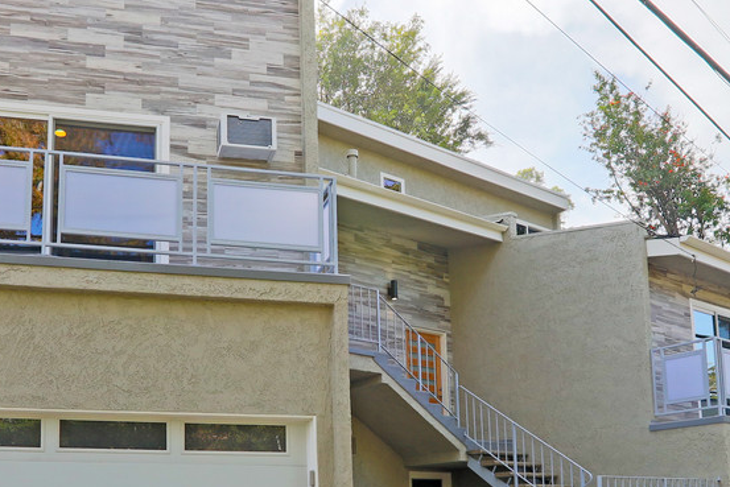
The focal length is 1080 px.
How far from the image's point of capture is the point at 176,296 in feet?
33.8

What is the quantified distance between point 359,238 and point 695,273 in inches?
222

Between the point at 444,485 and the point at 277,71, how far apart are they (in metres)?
7.24

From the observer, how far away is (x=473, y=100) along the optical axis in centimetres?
3540

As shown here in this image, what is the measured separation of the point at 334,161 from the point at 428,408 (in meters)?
4.57

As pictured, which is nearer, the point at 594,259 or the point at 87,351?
the point at 87,351

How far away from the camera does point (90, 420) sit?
10.2 metres

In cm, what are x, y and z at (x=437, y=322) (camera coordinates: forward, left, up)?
(1760, -119, -130)

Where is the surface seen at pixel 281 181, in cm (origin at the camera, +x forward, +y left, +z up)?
(1263, 96, 72)

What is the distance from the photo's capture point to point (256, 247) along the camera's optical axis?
10639 mm

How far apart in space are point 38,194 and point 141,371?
96.0 inches

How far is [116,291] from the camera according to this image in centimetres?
1007

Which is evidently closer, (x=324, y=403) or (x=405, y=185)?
(x=324, y=403)

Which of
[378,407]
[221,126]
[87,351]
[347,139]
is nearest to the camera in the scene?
[87,351]

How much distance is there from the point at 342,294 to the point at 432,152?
785cm

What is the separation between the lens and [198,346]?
34.1ft

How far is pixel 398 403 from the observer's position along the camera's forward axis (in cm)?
1423

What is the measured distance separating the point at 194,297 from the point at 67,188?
1.52m

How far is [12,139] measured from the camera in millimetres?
11874

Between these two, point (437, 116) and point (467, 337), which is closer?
point (467, 337)

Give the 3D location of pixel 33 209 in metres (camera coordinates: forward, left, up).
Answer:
(11.32, 3.38, 0.35)

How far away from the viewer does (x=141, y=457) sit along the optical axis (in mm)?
10221

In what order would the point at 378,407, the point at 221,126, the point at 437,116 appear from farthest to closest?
the point at 437,116
the point at 378,407
the point at 221,126
